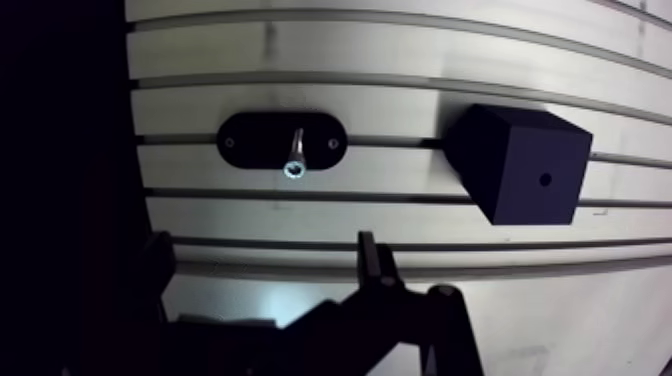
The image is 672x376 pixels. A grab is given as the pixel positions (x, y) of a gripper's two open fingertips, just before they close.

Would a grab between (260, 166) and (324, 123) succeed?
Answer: Yes

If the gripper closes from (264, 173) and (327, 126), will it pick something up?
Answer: Yes

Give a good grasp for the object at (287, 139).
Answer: [[269, 181], [298, 108]]

